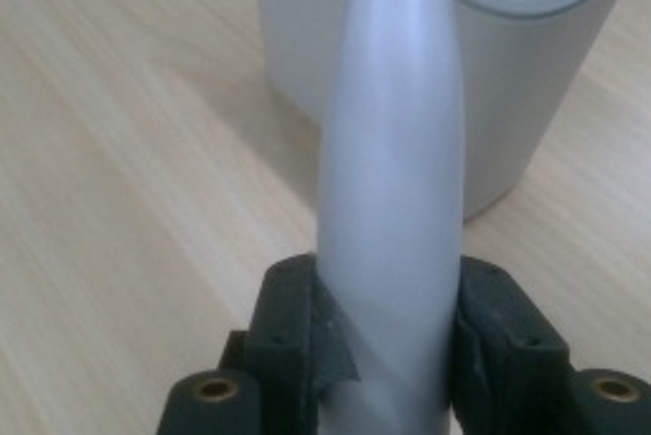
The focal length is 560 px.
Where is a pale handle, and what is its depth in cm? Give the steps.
Position in the image: (390, 148)
Edges: (316, 261), (458, 267)
Span in the image = sqrt((458 - 316)^2 + (267 - 261)^2) = 142 px
Physical span ≈ 2.3 cm
Depth = focal length * physical span / span in the image = 560 * 2.3 / 142 = 9.1 cm
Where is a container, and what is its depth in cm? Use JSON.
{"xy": [535, 72], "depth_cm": 18.0}
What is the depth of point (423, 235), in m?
0.087
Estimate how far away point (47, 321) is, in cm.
22.8
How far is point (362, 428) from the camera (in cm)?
8.8
